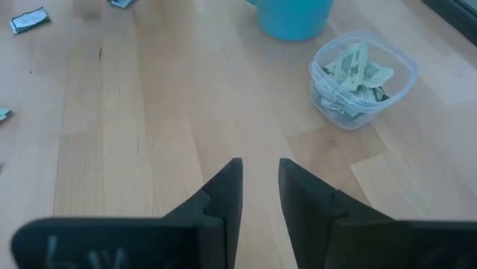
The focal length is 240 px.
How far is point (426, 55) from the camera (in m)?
0.31
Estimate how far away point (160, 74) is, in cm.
30.5
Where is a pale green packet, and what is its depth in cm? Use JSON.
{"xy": [30, 19], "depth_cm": 36.6}
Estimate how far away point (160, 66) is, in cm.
31.2
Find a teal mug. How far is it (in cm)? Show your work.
Location: (291, 19)
Edge pixels: (257, 20), (326, 20)
Size in pixels = 326 - 257 = 69 px
Real size ≈ 9.0 cm
Distance from the camera = focal length · real size / size in pixels = 240 · 9.0 / 69 = 31.3 cm
